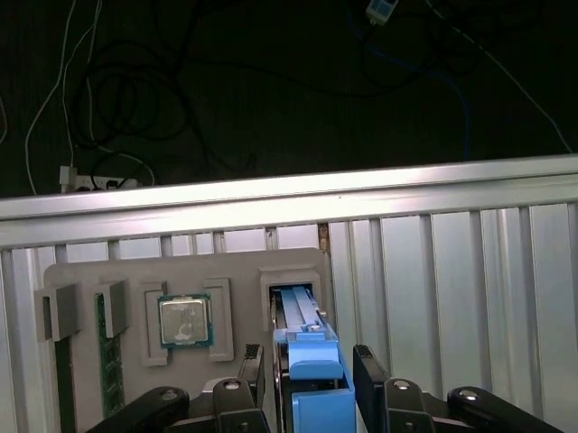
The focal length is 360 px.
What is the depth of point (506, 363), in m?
0.28
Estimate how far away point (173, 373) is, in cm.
26.2
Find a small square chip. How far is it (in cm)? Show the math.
Position in the image: (183, 313)
Edges: (183, 295), (187, 347)
Apparent size = √((187 - 183)² + (347 - 295)²) = 52 px
Actual size ≈ 3.7 cm
Distance from the camera = focal length · actual size / apparent size = 360 · 3.7 / 52 = 25.6 cm
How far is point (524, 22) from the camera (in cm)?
112.9
